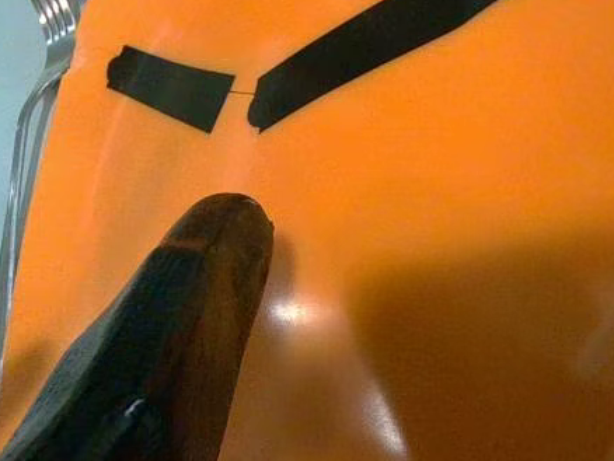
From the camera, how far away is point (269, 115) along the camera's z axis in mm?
130

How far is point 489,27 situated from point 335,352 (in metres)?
0.061

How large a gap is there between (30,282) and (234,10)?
0.104 m

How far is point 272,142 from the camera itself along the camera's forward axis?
0.126 m

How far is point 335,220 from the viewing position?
106 mm

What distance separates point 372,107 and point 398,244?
0.029 m

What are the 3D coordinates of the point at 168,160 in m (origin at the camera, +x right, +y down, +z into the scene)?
(-0.036, -0.019, 0.153)

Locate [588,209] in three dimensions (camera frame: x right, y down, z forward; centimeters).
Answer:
(3.6, -0.3, 6.9)

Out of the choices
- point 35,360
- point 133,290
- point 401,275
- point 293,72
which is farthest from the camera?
point 35,360

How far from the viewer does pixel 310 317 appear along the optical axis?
0.340 ft

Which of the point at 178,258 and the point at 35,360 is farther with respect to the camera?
the point at 35,360

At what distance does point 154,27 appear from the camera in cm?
17.1

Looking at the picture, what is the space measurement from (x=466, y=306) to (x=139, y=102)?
0.409ft

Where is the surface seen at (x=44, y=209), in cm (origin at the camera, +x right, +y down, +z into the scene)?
(-8.0, -0.7, 18.3)

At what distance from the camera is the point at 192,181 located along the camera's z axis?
0.142 metres

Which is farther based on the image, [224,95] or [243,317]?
[224,95]

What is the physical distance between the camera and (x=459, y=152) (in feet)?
0.296

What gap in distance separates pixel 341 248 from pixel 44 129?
0.182 m

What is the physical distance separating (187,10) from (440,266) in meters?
0.114

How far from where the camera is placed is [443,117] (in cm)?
9.4

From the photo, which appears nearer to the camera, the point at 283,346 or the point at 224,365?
the point at 224,365

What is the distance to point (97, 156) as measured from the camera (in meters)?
0.175

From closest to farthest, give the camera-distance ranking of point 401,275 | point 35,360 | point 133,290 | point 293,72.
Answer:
point 133,290 < point 401,275 < point 293,72 < point 35,360
